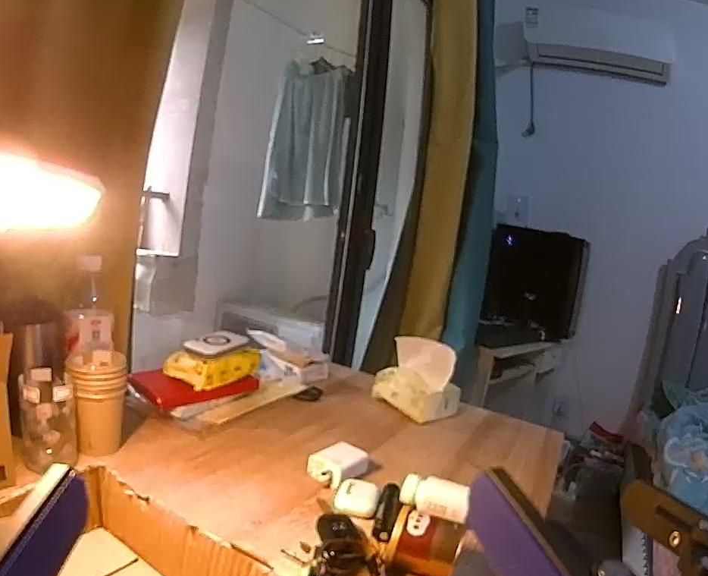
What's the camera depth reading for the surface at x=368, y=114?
1.4 m
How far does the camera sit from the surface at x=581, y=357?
2.1 m
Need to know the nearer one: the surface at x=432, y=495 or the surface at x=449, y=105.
the surface at x=432, y=495
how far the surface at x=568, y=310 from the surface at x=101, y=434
1.9 m
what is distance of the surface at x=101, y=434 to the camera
0.4 m
